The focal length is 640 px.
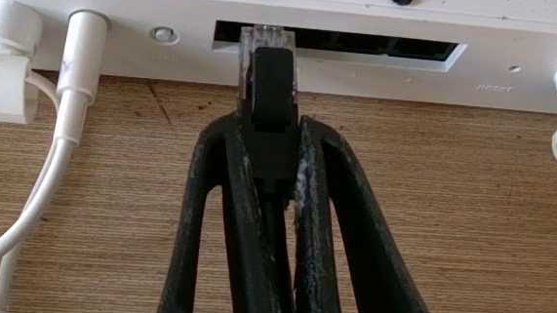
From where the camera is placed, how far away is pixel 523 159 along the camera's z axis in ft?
0.56

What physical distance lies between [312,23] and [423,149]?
4.8cm

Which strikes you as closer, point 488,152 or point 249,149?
point 249,149

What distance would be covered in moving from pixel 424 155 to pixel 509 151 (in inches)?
0.90

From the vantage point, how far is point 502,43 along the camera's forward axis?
147mm

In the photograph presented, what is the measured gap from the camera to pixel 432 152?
16.6cm

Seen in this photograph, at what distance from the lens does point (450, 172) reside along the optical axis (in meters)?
0.17

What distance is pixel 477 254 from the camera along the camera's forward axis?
15.6 cm

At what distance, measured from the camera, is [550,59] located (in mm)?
153

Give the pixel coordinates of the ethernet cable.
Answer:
(269, 91)

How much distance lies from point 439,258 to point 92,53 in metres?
0.09

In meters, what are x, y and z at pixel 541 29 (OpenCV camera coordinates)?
(0.056, -0.027, 0.143)

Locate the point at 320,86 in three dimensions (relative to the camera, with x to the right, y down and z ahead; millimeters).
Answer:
(10, -18, 164)

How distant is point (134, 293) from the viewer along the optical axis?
0.453 feet

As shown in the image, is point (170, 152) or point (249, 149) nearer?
point (249, 149)

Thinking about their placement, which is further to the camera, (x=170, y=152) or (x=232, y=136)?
(x=170, y=152)

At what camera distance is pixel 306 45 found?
6.05 inches
